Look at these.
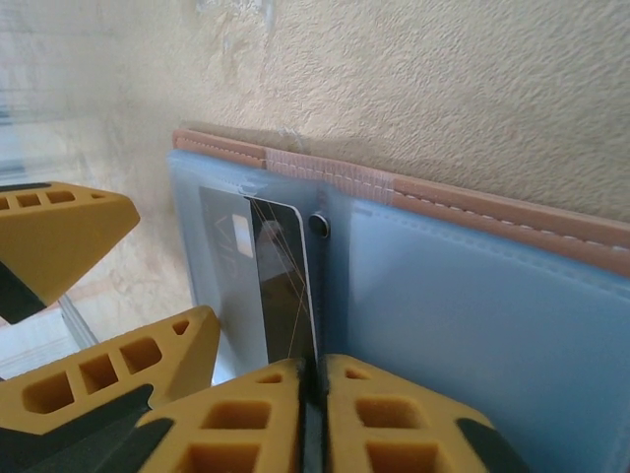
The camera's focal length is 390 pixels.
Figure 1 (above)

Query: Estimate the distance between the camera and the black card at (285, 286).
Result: about 10.0 cm
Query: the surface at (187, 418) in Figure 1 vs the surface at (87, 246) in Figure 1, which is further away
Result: the surface at (87, 246) in Figure 1
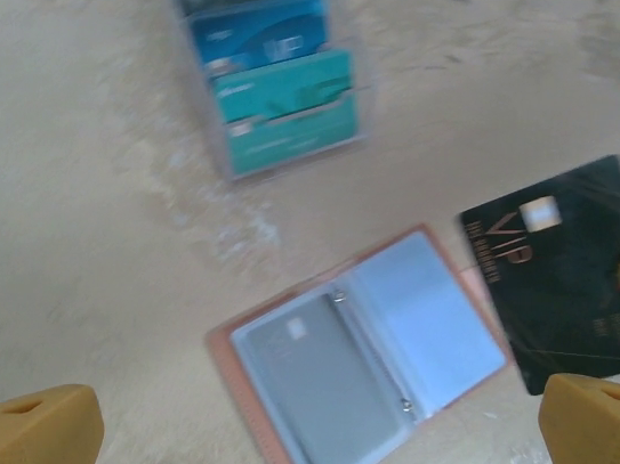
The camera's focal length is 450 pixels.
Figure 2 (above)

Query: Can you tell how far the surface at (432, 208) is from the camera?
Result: about 30.8 cm
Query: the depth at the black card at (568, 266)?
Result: about 15.5 cm
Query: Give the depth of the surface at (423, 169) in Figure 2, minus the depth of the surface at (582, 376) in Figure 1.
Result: 25.7 cm
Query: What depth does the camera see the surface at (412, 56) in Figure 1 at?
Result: about 7.2 cm
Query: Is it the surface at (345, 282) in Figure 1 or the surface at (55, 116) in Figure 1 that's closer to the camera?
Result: the surface at (345, 282) in Figure 1
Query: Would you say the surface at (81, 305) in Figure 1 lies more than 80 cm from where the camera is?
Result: nope
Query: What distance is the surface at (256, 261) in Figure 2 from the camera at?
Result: about 27.0 cm
